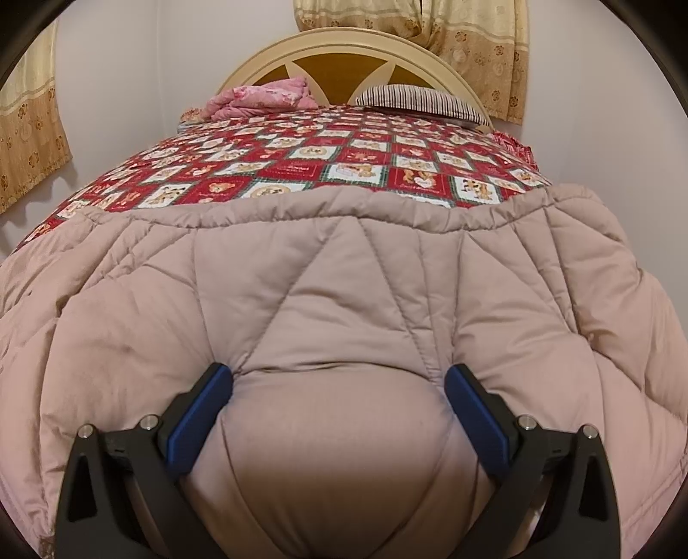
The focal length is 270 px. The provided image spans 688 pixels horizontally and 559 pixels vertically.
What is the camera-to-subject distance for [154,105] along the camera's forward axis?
1.30 metres

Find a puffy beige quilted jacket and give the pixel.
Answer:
(344, 280)

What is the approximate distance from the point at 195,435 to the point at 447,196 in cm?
36.1

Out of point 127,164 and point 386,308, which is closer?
point 386,308

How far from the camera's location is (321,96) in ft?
4.15

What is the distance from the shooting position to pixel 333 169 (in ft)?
1.16

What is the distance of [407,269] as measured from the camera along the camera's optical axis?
0.497 ft

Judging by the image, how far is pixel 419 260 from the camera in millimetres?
156

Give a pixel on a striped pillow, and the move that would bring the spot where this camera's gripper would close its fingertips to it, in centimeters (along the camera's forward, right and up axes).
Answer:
(422, 102), offset (80.7, 39.2, 91.3)

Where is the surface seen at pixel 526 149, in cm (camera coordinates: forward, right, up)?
(100.5, 104.1, 79.1)

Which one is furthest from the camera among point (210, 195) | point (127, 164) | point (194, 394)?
point (127, 164)

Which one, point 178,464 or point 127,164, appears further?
point 127,164

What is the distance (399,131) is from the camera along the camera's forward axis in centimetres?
67.2

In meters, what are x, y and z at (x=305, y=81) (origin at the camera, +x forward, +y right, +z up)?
(1.181, -0.181, 1.253)

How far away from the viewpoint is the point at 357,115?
35.80 inches

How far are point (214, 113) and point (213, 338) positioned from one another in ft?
4.65

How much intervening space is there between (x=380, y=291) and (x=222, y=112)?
4.506 ft

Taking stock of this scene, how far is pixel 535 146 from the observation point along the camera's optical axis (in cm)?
115.9

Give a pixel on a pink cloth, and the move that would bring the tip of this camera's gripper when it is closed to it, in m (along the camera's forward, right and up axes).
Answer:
(262, 100), offset (0.827, -0.347, 0.936)

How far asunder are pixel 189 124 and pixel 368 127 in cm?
131.1
